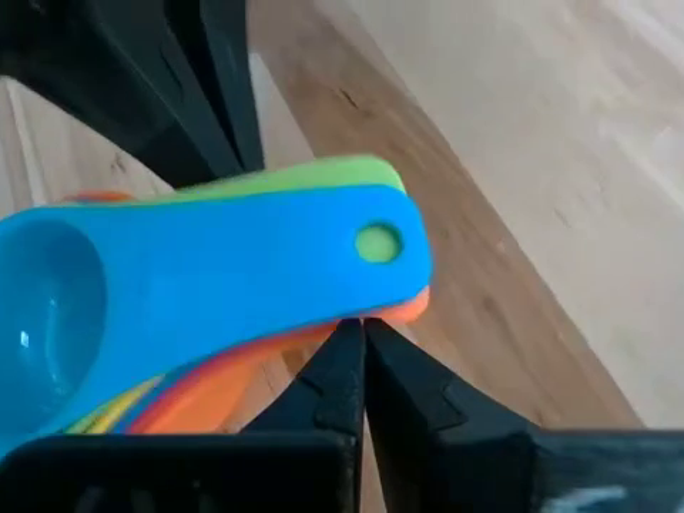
the spot at 210,362 depth (from camera) - 105 mm.
the spot at 641,327 distance from lens - 135 mm.
the spot at 475,321 depth (from camera) - 147 mm.
the spot at 63,319/the spot at 505,190 farther from lens - The spot at 505,190.
the spot at 641,327 / the spot at 63,319 distance - 163 mm.
lens-to-spot at 388,305 distance - 103 mm.
camera depth of the spot at 592,305 - 140 mm.
